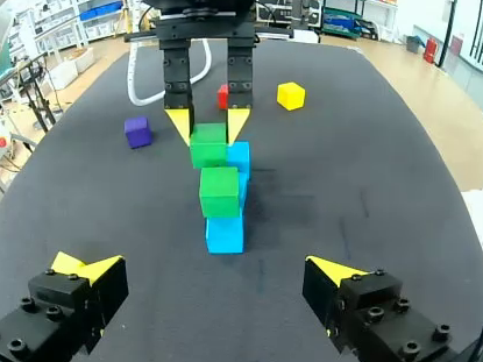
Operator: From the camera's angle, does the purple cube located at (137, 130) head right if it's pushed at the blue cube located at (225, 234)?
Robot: yes
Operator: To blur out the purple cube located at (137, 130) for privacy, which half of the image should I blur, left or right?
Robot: left
